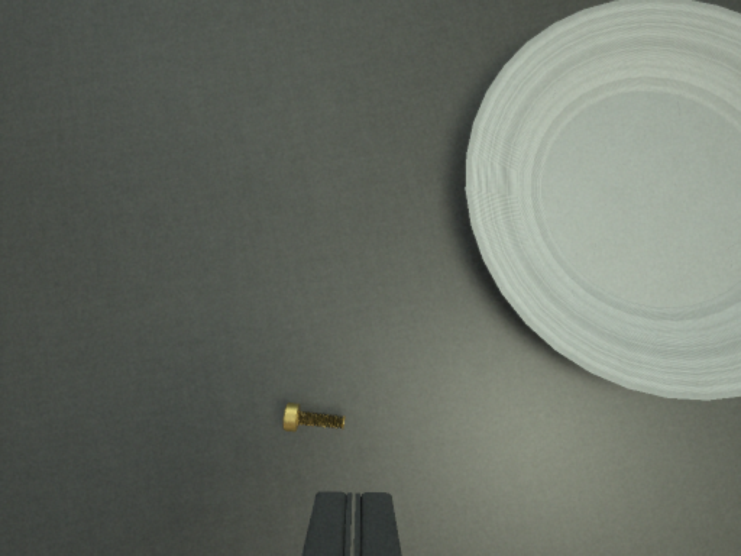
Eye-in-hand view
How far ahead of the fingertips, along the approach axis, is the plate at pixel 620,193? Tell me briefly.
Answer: Roughly 7.4 inches.
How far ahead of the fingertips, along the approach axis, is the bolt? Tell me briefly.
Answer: Roughly 4.6 inches.
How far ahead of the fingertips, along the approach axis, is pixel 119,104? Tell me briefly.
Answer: Roughly 9.0 inches.
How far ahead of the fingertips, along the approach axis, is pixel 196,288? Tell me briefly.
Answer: Roughly 6.5 inches.
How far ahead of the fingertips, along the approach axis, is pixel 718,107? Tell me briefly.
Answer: Roughly 8.4 inches.
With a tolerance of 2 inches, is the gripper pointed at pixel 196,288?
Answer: Nope
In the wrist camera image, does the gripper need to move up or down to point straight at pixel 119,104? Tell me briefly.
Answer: Up, as the camera sees it.
